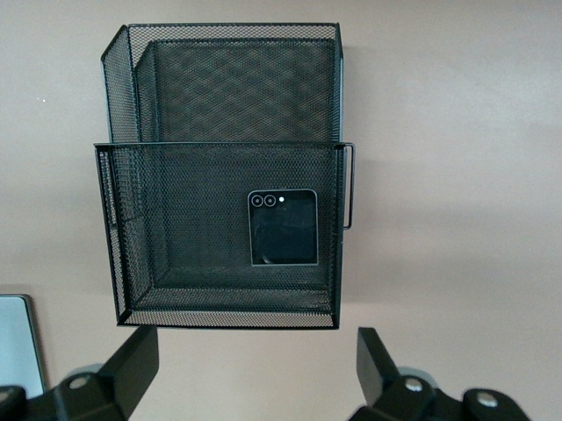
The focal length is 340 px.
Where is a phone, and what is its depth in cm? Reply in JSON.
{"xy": [282, 215], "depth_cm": 35.5}
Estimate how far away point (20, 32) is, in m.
0.456
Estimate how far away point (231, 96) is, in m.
0.464
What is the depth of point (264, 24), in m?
0.393
